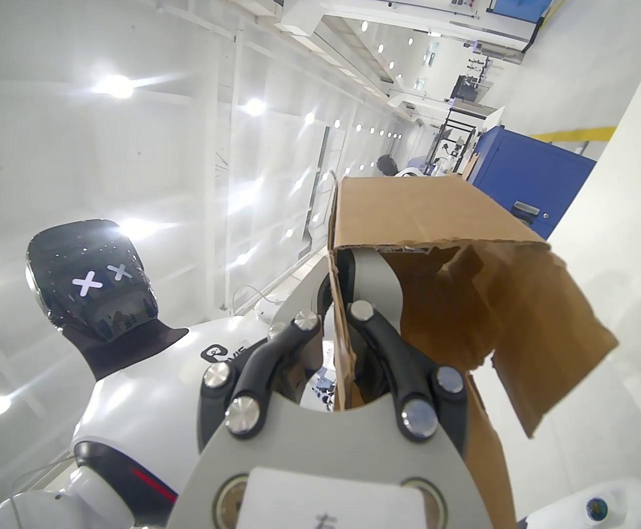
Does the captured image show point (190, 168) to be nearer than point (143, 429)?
No

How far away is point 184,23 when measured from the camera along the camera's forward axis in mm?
2986

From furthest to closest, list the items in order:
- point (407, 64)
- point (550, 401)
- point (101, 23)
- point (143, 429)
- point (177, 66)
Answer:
point (407, 64) → point (177, 66) → point (101, 23) → point (143, 429) → point (550, 401)

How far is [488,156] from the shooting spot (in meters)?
1.038

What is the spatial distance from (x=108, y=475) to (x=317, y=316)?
362 millimetres

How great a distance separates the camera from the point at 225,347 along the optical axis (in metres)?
0.361

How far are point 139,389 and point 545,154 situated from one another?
1409 millimetres

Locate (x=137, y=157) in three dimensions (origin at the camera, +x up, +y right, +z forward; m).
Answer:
(1.358, -2.671, 3.162)

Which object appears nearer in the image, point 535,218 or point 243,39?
point 535,218

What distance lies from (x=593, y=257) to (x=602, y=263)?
2.6 centimetres

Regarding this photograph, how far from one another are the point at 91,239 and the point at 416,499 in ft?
1.787

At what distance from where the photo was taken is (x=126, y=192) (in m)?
3.193

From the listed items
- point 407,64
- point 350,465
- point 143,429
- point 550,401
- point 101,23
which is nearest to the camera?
point 350,465

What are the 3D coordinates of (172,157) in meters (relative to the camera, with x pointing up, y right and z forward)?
(1.482, -2.379, 3.514)

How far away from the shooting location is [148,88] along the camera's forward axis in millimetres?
2974

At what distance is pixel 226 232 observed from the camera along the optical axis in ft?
15.261

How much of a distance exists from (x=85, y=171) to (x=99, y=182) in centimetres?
18.9

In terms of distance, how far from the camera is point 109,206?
10.110 ft

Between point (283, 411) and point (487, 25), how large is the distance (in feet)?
20.153

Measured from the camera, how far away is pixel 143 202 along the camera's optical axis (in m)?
3.404

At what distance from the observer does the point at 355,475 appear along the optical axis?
0.160 feet

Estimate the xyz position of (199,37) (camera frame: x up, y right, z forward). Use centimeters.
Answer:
(312.1, -187.7, 320.5)

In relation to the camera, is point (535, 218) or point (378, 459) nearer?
point (378, 459)
